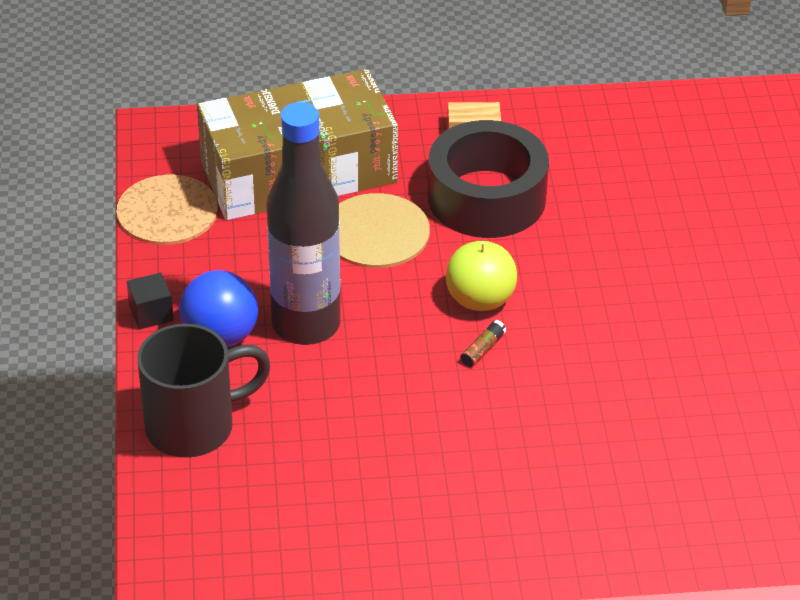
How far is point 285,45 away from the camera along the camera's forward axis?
3.17m

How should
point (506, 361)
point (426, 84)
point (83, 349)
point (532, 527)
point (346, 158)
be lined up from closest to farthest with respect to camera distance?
point (532, 527) → point (506, 361) → point (346, 158) → point (83, 349) → point (426, 84)

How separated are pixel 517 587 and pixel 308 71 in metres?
1.54

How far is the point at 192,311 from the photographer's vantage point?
6.057 feet

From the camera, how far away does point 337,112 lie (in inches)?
78.89

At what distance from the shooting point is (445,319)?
6.279 feet

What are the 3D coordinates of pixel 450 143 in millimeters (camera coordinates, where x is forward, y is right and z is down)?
(2009, 46, -143)

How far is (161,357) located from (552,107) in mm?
523

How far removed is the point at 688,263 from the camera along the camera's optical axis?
196.7 centimetres

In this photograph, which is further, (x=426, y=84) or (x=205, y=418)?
(x=426, y=84)

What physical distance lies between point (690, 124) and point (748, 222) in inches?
5.70

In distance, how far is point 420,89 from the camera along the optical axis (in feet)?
10.18

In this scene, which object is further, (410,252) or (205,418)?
(410,252)

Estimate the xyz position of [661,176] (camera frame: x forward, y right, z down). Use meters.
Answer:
(2.052, 0.244, -0.115)

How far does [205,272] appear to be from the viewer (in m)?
1.87

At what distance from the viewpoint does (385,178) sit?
2.03 metres

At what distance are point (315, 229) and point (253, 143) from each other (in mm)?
201
